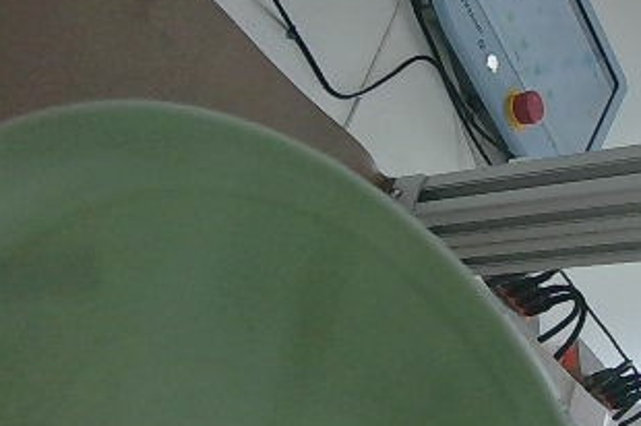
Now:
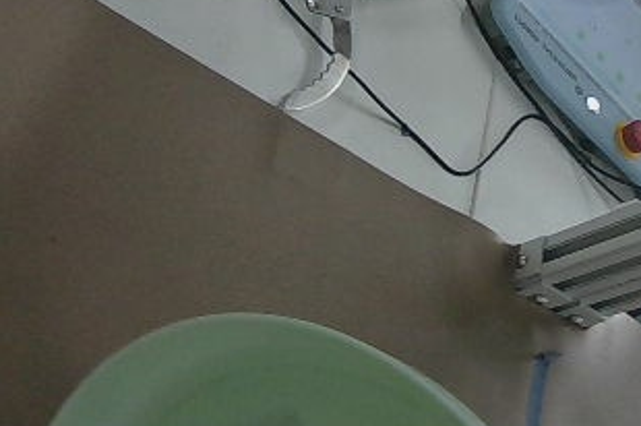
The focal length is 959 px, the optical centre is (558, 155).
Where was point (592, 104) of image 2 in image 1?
[491, 62]
